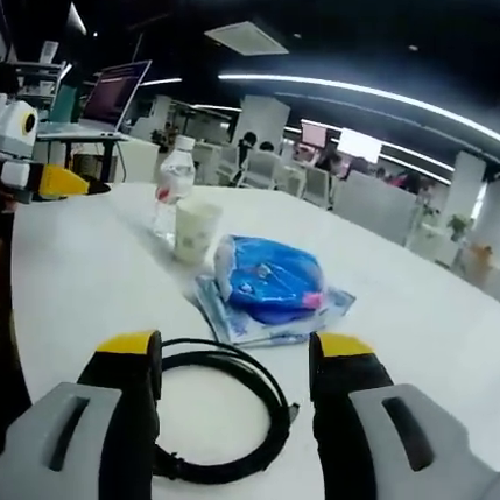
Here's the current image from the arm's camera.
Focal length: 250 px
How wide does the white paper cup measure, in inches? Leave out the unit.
2
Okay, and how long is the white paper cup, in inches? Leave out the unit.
4
